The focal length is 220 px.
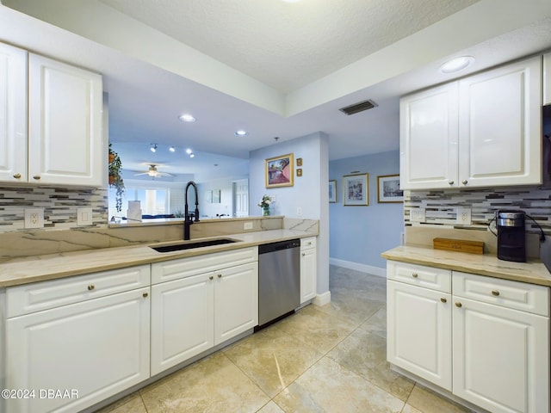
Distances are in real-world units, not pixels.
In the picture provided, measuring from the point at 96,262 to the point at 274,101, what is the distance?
77.3 inches

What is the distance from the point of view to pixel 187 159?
235 inches

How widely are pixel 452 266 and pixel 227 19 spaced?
6.79ft

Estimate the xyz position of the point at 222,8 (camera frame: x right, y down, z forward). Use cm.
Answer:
(-31, -117, 131)

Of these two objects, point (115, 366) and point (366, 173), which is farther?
point (366, 173)

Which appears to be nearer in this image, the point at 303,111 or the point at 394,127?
the point at 303,111

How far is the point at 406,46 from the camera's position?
5.06 ft

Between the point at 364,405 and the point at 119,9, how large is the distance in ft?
9.36

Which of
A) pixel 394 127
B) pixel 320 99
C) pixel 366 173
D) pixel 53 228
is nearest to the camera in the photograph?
pixel 53 228

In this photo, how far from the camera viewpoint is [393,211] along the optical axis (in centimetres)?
384

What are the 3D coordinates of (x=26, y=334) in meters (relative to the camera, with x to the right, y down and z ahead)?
(-1.24, 0.64, 1.11)

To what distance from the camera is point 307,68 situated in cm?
189

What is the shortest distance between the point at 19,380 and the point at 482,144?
302 centimetres

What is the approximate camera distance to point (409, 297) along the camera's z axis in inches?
60.7

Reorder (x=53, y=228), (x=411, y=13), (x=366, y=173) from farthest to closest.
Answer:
(x=366, y=173) → (x=53, y=228) → (x=411, y=13)

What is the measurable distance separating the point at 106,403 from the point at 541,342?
97.4 inches

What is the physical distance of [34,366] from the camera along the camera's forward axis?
3.70ft

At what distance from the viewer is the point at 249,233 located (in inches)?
109

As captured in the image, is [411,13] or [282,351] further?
[282,351]

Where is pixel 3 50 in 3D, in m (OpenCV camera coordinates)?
(-1.52, -0.87, 1.24)

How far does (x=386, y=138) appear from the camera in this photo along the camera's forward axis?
3.12 meters

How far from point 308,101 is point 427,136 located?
1.07m

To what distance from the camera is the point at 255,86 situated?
2051 mm
